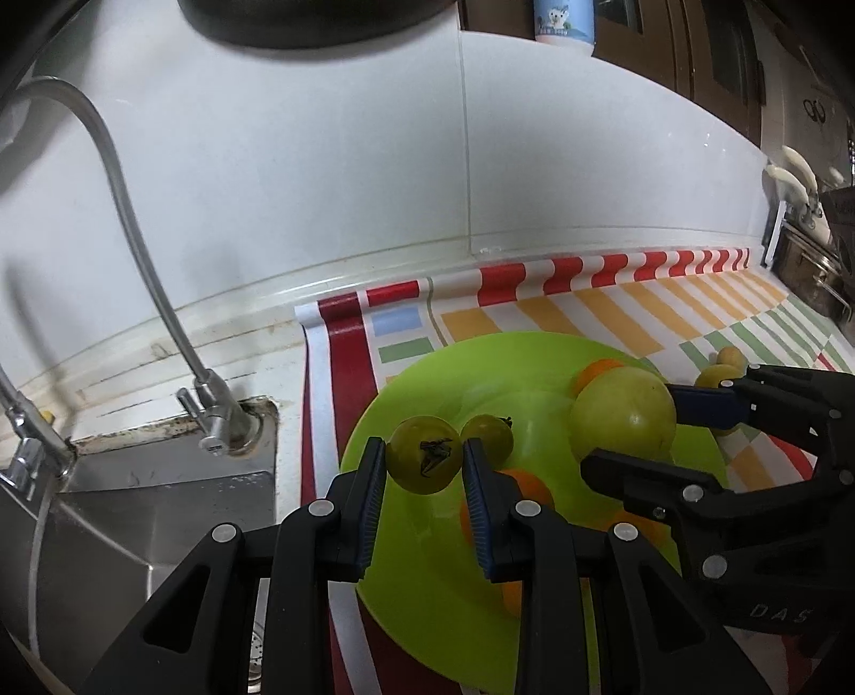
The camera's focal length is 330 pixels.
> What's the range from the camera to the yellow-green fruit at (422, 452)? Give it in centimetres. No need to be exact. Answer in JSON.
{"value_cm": 11}
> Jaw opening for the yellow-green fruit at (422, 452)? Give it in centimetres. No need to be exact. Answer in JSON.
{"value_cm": 3}
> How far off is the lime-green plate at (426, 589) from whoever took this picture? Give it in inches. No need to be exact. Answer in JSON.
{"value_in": 5}
